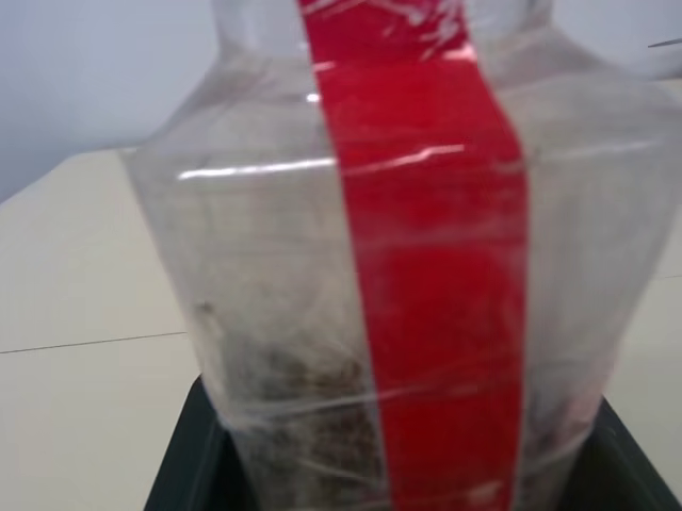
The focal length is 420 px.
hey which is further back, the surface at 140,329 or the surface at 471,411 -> surface at 140,329
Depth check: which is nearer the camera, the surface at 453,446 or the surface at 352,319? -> surface at 453,446
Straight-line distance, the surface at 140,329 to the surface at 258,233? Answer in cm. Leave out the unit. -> 10.1
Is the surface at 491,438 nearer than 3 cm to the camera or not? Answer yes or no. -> No
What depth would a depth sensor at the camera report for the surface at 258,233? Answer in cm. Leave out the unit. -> 17.4
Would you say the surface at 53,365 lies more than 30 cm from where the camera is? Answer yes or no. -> No
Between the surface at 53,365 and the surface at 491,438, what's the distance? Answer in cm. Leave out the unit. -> 22.2
